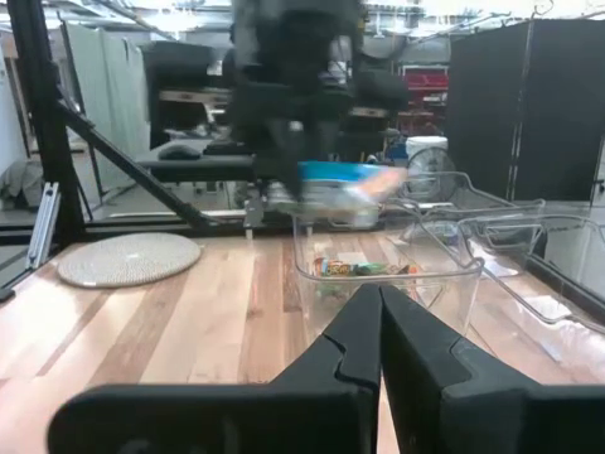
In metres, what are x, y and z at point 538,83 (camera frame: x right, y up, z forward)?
(2.004, 1.215, 3.301)

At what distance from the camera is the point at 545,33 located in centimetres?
320.0

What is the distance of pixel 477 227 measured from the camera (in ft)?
2.21

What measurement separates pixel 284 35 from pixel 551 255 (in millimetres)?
535

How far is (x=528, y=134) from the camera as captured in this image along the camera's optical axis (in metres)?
3.44

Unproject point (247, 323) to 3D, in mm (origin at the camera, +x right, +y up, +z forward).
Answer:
(-61, -109, 472)

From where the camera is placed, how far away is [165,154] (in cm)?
123.6

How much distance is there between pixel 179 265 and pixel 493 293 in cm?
44.3

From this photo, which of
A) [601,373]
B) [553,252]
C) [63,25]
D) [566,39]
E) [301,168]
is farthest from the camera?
[63,25]

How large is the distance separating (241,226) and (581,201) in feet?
12.63

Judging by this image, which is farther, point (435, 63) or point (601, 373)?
point (435, 63)

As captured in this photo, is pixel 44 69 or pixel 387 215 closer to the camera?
pixel 44 69

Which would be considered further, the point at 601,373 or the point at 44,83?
the point at 44,83

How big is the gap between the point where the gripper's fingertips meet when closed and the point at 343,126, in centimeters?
20.8

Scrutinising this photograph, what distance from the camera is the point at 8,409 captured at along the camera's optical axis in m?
0.36

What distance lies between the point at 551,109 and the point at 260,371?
3837 millimetres

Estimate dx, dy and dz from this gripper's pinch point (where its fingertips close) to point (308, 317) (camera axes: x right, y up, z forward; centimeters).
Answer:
(-1.3, -8.3, 35.6)

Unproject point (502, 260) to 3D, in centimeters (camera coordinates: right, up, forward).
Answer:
(31.1, -5.2, 61.2)

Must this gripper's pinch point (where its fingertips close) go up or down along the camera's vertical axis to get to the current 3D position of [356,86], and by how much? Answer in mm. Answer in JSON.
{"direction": "up", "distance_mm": 122}

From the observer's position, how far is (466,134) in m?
3.79

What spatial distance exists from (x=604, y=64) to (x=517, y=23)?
0.80 metres

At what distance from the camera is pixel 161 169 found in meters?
1.17

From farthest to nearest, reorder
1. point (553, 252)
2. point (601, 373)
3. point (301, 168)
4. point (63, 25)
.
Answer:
point (63, 25) > point (553, 252) > point (601, 373) > point (301, 168)

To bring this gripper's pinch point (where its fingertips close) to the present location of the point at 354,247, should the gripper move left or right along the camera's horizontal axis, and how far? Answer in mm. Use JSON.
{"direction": "right", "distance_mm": 69}

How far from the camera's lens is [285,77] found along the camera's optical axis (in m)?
0.28

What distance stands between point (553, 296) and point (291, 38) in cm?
45.4

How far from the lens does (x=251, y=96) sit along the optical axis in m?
0.27
